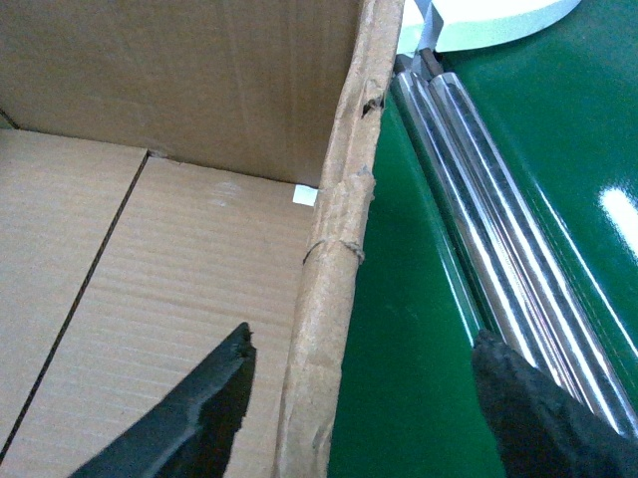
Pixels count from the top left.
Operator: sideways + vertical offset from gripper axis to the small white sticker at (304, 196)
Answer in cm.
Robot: Move the gripper 2.8 cm to the left and 4.9 cm down.
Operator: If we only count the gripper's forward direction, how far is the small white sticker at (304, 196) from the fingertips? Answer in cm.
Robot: Approx. 20.6 cm.
